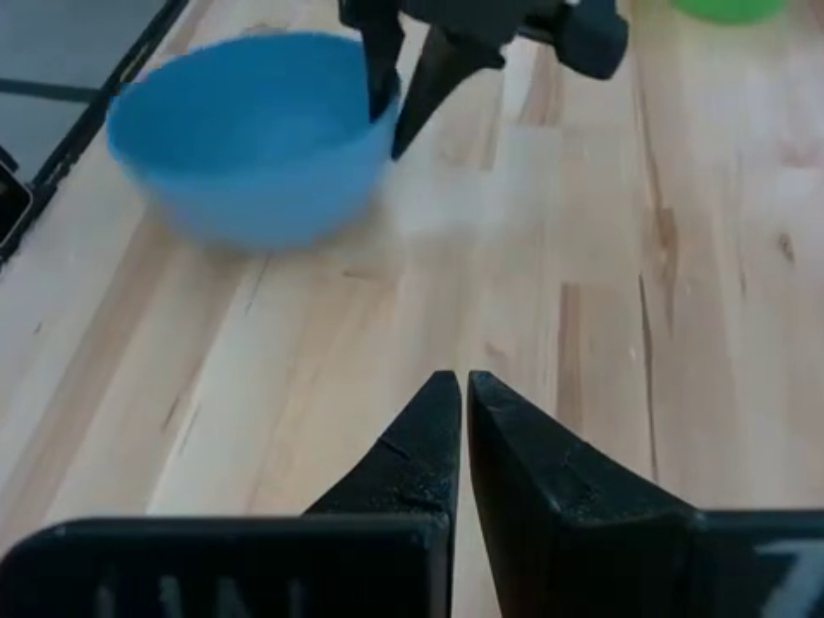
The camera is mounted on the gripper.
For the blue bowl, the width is 14.0 centimetres.
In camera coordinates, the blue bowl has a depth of 33.9 centimetres.
